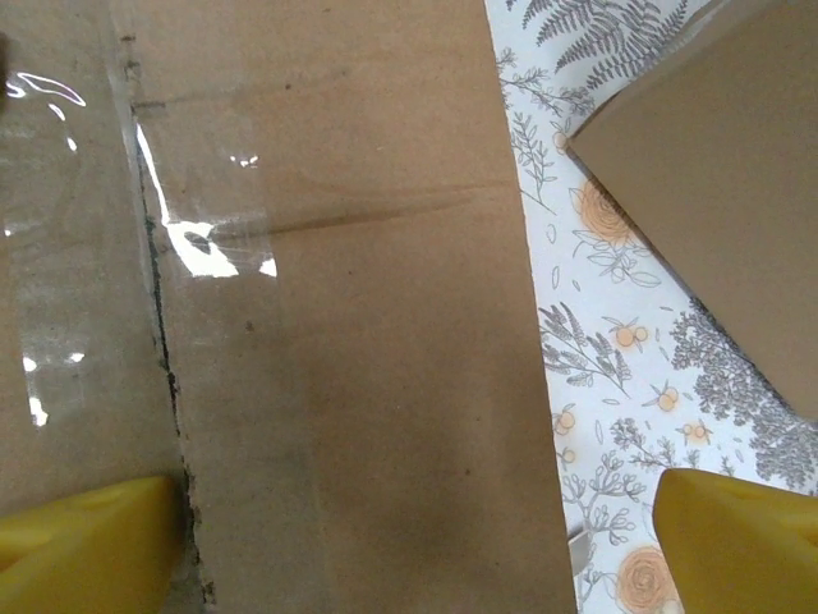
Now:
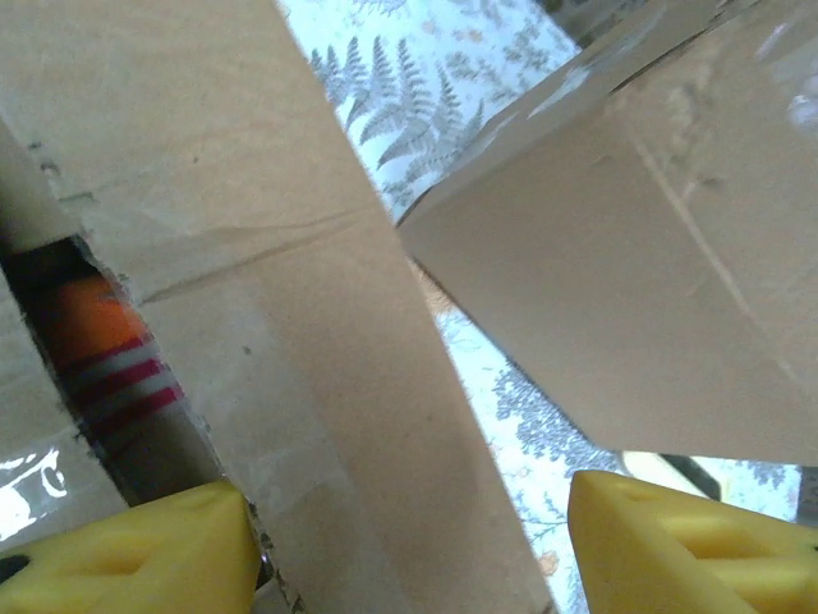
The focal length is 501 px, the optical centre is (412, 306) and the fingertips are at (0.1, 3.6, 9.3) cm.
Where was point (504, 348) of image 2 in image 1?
[689, 287]
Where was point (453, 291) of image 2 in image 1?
[633, 215]
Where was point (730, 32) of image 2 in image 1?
out of view
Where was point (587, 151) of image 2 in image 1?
out of view
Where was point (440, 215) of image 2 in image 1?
[623, 122]
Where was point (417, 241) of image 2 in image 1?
[595, 154]
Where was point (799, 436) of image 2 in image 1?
out of view
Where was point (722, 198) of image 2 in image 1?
out of view
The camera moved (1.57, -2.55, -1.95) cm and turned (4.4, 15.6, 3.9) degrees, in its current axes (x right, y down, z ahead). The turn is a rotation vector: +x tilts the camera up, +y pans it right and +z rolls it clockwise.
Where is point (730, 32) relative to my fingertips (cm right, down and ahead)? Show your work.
Match in image 1: out of view, so can't triangulate
Depth ≈ 14.9 cm
Right of the camera ≈ 9.6 cm
Down from the camera ≈ -8.3 cm
From the fingertips = (right, down, depth) − fingertips = (9.6, -8.3, 14.9) − (0.1, 3.6, 9.3) = (9.5, -11.9, 5.6) cm
Would the fingertips close on that exact spot? no
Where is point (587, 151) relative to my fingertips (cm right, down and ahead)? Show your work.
Match in image 1: out of view, so can't triangulate
Depth ≈ 19.6 cm
Right of the camera = (x − centre x) × depth / focal length = (587 − 412) × 19.6 / 501 = 6.8 cm
Down from the camera = (y − centre y) × depth / focal length = (151 − 306) × 19.6 / 501 = -6.1 cm
From the fingertips = (right, down, depth) − fingertips = (6.8, -6.1, 19.6) − (0.1, 3.6, 9.3) = (6.7, -9.7, 10.3) cm
Would the fingertips close on that exact spot? no
